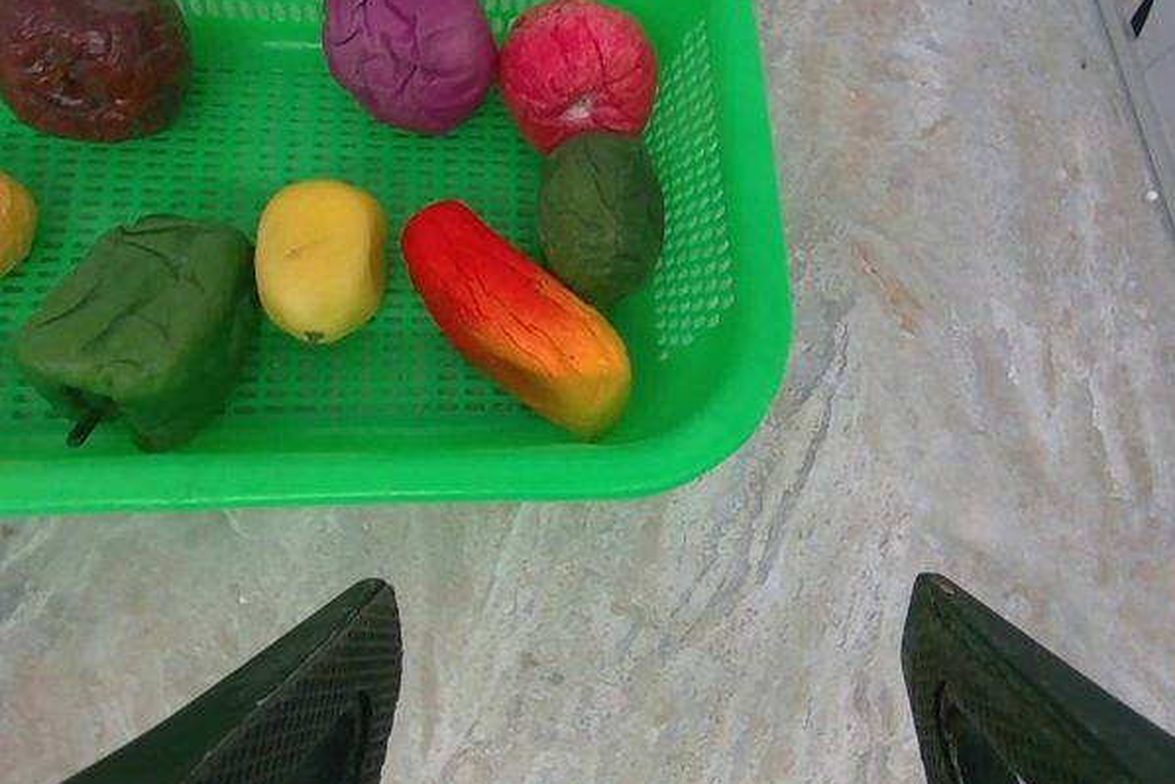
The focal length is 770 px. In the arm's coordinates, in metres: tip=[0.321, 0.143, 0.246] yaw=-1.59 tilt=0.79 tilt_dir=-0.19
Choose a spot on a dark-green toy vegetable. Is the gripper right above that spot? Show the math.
Dark-green toy vegetable: pixel (142, 338)
Where the gripper would land: (555, 606)
Error right in the picture ≈ -0.148 m
Error up in the picture ≈ 0.086 m
Picture right, in the arm's axes = (cos(yaw), sin(yaw)) = (cos(-1.59), sin(-1.59)) = (-0.019, -1.000)
Picture up, in the arm's axes = (-sin(yaw), cos(yaw)) = (1.000, -0.019)
Move = error right × picture right + error up × picture up = -0.148 × (-0.019, -1.000) + 0.086 × (1.000, -0.019) = (0.089, 0.146) m
Goal = tip + move = (0.321, 0.143) + (0.089, 0.146) = (0.410, 0.289) m
Length of the move = √(0.089² + 0.146²) = 0.171 m
Lined up (within 0.02 m)? 0.171 ≥ 0.02, so no
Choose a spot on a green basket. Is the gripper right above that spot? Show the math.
Green basket: pixel (374, 417)
Where the gripper would land: (555, 606)
Error right in the picture ≈ -0.079 m
Error up in the picture ≈ 0.075 m
Picture right, in the arm's axes = (cos(yaw), sin(yaw)) = (cos(-1.59), sin(-1.59)) = (-0.019, -1.000)
Picture up, in the arm's axes = (-sin(yaw), cos(yaw)) = (1.000, -0.019)
Move = error right × picture right + error up × picture up = -0.079 × (-0.019, -1.000) + 0.075 × (1.000, -0.019) = (0.077, 0.078) m
Goal = tip + move = (0.321, 0.143) + (0.077, 0.078) = (0.398, 0.221) m
Length of the move = √(0.077² + 0.078²) = 0.110 m
Lined up (within 0.02 m)? 0.110 ≥ 0.02, so no
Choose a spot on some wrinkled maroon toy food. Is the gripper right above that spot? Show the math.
Wrinkled maroon toy food: pixel (578, 67)
Where the gripper would land: (555, 606)
Error right in the picture ≈ -0.001 m
Error up in the picture ≈ 0.214 m
Picture right, in the arm's axes = (cos(yaw), sin(yaw)) = (cos(-1.59), sin(-1.59)) = (-0.019, -1.000)
Picture up, in the arm's axes = (-sin(yaw), cos(yaw)) = (1.000, -0.019)
Move = error right × picture right + error up × picture up = -0.001 × (-0.019, -1.000) + 0.214 × (1.000, -0.019) = (0.214, -0.003) m
Goal = tip + move = (0.321, 0.143) + (0.214, -0.003) = (0.535, 0.140) m
Length of the move = √(0.214² + (-0.003)²) = 0.214 m
Lined up (within 0.02 m)? 0.214 ≥ 0.02, so no
